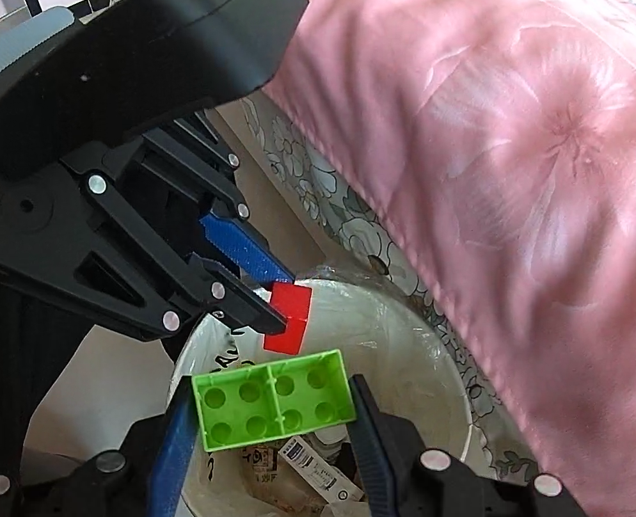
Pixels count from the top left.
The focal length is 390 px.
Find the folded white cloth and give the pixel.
I'd need a view that shows the folded white cloth, and this one doesn't.

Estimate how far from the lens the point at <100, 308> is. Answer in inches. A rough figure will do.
4 in

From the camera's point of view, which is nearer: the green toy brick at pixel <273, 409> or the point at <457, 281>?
the green toy brick at pixel <273, 409>

